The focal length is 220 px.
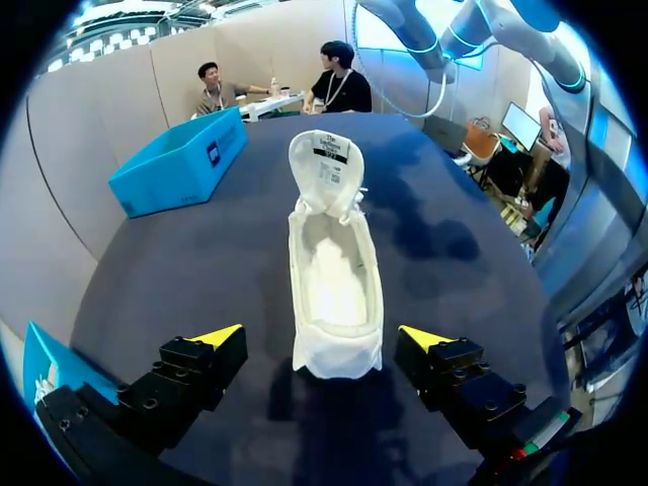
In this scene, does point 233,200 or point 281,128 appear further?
point 281,128

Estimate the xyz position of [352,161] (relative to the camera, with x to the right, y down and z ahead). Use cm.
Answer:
(2.7, -7.6, 17.7)

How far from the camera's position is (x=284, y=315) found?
24.5 cm

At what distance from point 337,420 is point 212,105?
97.53 inches

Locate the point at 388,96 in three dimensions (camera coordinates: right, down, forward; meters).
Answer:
(0.613, -1.401, 1.553)

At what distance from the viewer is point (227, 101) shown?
162.9cm

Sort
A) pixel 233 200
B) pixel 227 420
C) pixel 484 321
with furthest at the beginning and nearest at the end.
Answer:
pixel 233 200 > pixel 484 321 > pixel 227 420

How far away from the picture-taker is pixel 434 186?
409 mm

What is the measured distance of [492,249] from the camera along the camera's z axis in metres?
0.287

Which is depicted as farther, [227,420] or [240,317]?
[240,317]

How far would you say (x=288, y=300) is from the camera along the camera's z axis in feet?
0.851

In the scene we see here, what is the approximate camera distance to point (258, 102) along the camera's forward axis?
1.554 meters

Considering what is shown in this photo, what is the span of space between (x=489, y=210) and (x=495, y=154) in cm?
166.1

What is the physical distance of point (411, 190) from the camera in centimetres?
39.9

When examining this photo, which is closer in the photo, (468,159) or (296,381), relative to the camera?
(296,381)

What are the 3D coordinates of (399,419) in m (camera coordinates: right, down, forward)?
(0.079, 0.174, 0.155)

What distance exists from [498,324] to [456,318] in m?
0.075

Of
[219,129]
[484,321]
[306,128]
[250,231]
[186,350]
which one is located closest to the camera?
[186,350]

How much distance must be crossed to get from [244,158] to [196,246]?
0.338 meters

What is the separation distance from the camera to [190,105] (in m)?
1.660

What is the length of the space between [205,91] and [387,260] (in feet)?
7.897

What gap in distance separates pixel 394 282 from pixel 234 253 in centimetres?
23.9

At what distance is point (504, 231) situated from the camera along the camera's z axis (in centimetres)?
31.3
